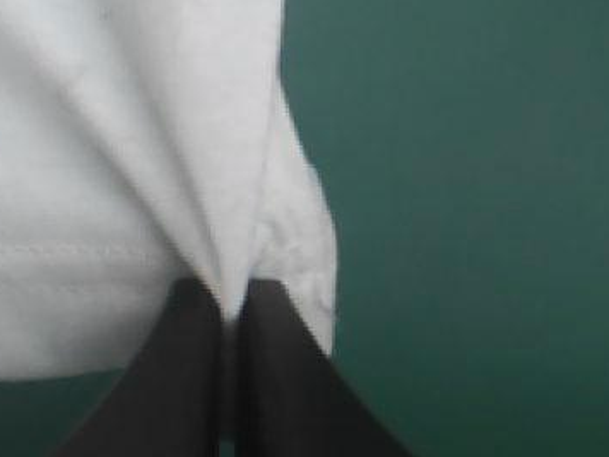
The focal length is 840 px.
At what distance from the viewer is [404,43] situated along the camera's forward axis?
28.7cm

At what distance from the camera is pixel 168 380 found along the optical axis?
0.091 m

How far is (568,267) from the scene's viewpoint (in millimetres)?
310

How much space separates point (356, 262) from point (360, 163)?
0.112ft

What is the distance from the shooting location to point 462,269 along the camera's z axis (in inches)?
11.96

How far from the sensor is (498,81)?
29.4cm

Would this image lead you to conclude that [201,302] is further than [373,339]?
No

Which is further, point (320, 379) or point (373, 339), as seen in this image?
point (373, 339)

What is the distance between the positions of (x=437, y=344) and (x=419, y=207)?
1.89 inches

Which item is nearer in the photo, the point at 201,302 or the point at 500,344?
the point at 201,302

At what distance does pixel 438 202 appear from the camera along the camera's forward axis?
29.8 centimetres

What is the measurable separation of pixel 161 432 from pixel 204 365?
0.015m

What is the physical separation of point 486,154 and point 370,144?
41mm

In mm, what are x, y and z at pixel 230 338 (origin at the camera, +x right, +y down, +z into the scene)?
(-10, 14, 111)

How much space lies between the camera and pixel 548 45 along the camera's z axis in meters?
0.295

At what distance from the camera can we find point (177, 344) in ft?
0.323

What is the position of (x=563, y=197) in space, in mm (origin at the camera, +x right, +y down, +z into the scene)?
(89, -11, 306)

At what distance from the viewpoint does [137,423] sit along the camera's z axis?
83 mm

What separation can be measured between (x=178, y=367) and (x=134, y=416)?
0.035 feet

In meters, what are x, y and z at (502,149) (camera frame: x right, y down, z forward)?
(0.068, -0.028, 0.299)

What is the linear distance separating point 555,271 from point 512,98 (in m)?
0.062
